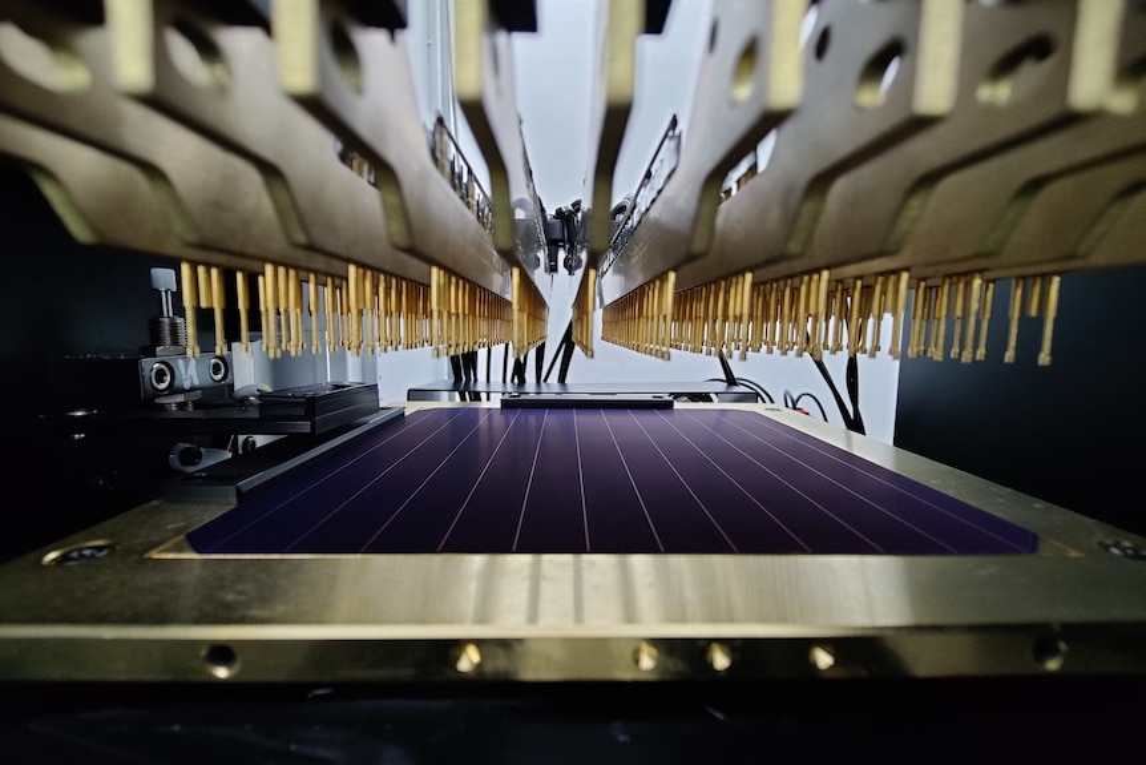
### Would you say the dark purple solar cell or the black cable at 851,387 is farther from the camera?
black cable

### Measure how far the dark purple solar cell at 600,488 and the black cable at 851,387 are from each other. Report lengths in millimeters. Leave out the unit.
176

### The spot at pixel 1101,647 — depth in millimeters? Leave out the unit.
69

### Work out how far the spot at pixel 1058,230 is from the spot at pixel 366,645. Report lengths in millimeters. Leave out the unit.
89

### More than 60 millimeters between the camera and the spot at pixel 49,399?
yes

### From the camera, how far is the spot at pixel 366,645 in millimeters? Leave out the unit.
66

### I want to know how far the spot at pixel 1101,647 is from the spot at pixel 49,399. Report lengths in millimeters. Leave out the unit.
176

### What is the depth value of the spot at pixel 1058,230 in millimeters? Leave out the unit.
59

